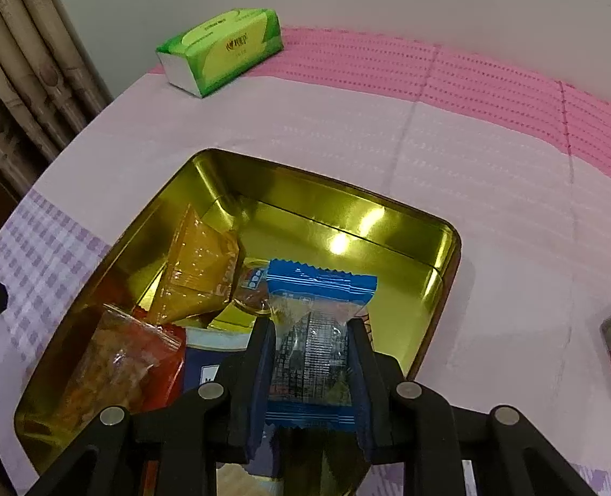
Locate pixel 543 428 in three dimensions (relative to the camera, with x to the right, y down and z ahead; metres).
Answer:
(0.127, 0.097, 0.125)

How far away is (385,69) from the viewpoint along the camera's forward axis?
288 millimetres

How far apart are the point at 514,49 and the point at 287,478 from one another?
1.369ft

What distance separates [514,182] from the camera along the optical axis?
207 mm

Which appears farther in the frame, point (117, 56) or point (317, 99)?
point (117, 56)

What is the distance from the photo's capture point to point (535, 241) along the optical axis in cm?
18.1

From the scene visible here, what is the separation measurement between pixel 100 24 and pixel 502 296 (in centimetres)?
89.1

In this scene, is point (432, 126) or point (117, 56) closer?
point (432, 126)

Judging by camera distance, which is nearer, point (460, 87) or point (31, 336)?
point (31, 336)

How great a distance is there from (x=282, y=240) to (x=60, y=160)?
1.109 feet

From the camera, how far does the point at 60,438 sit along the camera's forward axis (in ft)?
0.468

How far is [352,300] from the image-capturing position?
11.9 centimetres

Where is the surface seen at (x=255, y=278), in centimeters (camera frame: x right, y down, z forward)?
(-2.8, 1.7, 18.4)

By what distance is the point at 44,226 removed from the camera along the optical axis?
264 mm

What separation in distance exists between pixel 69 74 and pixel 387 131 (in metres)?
0.865

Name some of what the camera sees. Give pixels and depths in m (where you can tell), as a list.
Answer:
- blue-and-clear wrapped snack (314, 335)
- gold tin (440, 233): 0.162 m
- orange packet (198, 271): 0.181 m
- red packet (123, 362): 0.161 m

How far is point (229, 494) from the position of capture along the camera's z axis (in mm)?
114

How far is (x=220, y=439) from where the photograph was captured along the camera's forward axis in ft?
0.216
